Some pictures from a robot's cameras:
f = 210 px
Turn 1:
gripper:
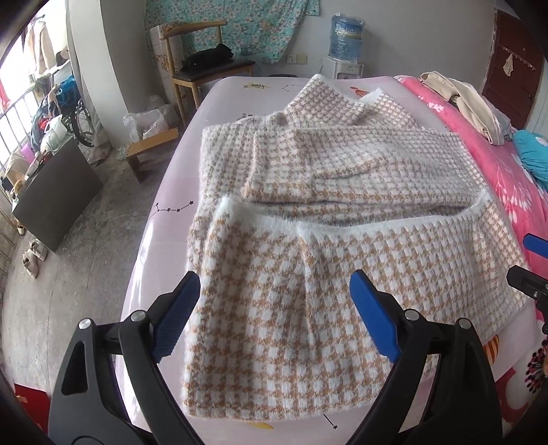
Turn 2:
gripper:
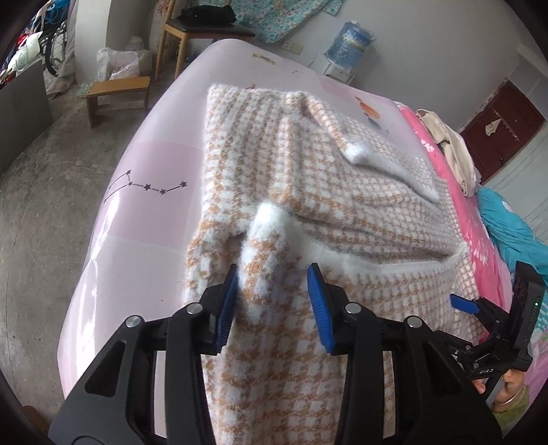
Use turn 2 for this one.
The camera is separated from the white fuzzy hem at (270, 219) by 12.2 centimeters.
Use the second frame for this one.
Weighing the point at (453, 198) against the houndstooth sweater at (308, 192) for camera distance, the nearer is the houndstooth sweater at (308, 192).
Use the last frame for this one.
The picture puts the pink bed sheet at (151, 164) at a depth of 15.0 centimeters.
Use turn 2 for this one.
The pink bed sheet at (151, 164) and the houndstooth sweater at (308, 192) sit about 13.1 centimeters from each other.
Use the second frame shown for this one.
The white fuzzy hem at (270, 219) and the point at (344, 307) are 6.6 centimeters apart.
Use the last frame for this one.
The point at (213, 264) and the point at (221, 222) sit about 2.5 centimeters from each other.
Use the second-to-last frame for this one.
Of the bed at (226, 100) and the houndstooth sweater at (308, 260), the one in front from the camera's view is the houndstooth sweater.
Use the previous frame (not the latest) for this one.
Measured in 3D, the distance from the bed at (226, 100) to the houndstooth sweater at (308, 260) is 41.2 centimeters.
